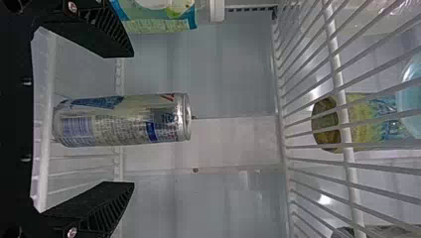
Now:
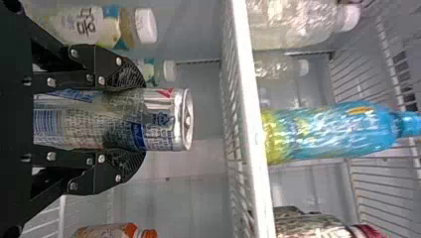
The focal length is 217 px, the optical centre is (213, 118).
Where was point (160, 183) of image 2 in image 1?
[185, 175]
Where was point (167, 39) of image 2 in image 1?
out of view
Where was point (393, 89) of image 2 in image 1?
out of view
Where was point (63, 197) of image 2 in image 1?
[39, 197]
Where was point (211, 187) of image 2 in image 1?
[257, 184]
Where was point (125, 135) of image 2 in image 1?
moved
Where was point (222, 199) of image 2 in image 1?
[272, 201]
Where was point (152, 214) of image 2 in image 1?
[174, 216]
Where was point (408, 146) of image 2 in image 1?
out of view
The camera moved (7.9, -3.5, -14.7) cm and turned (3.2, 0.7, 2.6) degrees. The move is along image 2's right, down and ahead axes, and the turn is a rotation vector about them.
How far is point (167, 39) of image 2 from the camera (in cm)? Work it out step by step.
Match in image 1: out of view, so can't triangulate
Depth ≈ 43.0 cm
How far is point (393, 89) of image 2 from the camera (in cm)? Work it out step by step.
Match in image 1: out of view, so can't triangulate
Depth ≈ 37.2 cm
